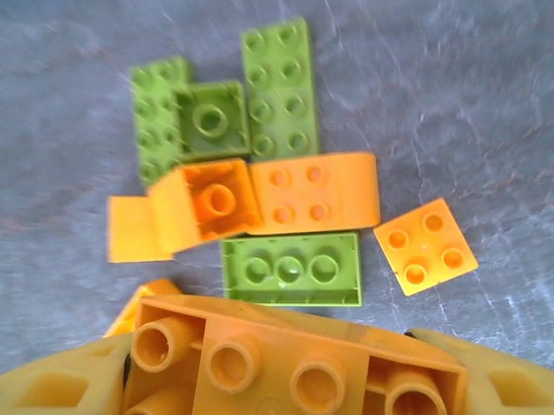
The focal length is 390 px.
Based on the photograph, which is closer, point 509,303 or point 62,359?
point 62,359

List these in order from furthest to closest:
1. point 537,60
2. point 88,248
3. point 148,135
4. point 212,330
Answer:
point 88,248
point 148,135
point 537,60
point 212,330

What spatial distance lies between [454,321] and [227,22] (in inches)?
7.03

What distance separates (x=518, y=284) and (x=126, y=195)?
19.8 cm

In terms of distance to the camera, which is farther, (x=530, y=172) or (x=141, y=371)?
(x=530, y=172)

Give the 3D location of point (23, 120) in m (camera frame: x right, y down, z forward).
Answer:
(-0.158, -0.055, 0.241)

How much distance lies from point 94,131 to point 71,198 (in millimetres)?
42

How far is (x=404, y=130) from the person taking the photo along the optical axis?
0.170 m

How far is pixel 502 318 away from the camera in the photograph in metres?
0.159

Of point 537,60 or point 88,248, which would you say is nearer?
point 537,60

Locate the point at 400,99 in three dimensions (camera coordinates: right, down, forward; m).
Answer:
(0.054, -0.048, 0.170)

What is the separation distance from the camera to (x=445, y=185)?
0.165 meters

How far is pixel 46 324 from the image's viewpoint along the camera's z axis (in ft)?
0.785

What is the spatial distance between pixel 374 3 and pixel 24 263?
25.0cm

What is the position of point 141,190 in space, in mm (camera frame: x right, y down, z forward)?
(-75, -10, 214)

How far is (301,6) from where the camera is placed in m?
0.183

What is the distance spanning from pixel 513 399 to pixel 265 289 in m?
0.123

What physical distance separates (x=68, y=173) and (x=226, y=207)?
125 millimetres

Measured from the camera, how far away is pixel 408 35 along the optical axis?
16.8 centimetres

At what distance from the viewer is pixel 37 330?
9.53 inches

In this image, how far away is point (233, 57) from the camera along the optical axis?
0.194 meters

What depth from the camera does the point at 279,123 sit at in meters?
0.177

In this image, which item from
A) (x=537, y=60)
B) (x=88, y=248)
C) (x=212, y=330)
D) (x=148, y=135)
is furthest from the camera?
(x=88, y=248)
